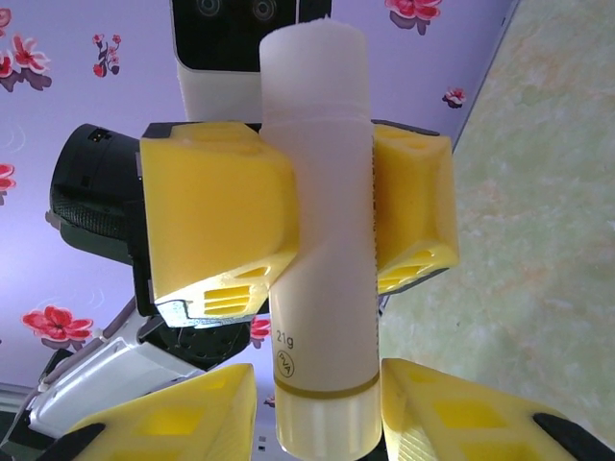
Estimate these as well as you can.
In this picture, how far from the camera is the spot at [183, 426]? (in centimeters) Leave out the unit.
7.3

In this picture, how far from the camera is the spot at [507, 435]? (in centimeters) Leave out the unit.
5.8

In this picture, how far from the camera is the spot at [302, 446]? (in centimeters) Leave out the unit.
7.8

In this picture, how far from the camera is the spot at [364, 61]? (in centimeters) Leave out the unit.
7.4

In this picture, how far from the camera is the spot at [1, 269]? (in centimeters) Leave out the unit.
64.7

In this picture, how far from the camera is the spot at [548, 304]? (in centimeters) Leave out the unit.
37.8

